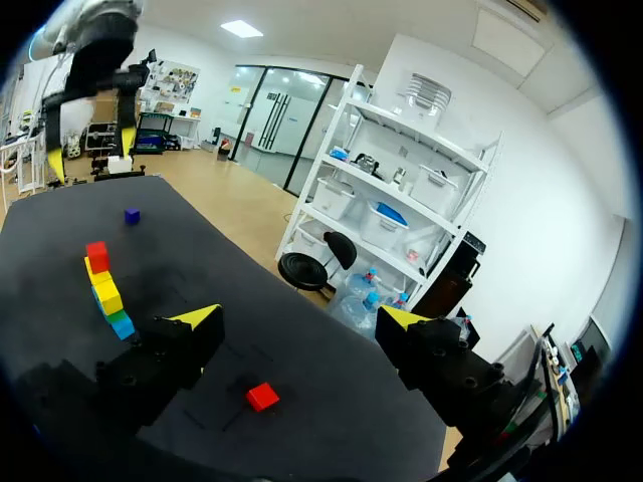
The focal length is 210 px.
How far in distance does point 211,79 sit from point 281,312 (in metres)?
4.670

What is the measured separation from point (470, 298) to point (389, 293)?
96.3 centimetres

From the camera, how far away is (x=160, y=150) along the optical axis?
2.974 metres

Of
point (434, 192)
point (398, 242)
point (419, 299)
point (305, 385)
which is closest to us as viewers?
point (305, 385)

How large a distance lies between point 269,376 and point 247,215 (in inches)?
88.63

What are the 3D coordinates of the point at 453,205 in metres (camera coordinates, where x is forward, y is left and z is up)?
(1.428, -1.199, 0.231)

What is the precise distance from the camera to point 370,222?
136.5 cm

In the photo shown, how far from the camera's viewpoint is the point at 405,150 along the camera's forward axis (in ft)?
5.166

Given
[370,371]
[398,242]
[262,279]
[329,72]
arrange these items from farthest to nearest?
[329,72]
[398,242]
[262,279]
[370,371]

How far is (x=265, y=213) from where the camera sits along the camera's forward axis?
2614mm

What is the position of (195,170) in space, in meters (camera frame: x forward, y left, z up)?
(2.952, 1.778, 1.011)

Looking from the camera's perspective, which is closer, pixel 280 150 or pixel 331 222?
pixel 331 222

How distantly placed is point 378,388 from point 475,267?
1.627 metres

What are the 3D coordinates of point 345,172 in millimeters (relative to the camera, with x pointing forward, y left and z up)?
(1850, -345, 556)

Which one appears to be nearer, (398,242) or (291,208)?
(398,242)

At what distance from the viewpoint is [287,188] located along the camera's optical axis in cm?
374.8

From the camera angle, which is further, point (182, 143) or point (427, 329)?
point (182, 143)

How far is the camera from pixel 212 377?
0.742ft

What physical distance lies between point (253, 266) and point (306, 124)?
11.060 feet

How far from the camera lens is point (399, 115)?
116.7 centimetres

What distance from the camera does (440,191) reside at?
3.675 feet

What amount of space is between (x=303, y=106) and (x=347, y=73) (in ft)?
3.124

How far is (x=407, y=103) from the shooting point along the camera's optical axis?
1136 millimetres
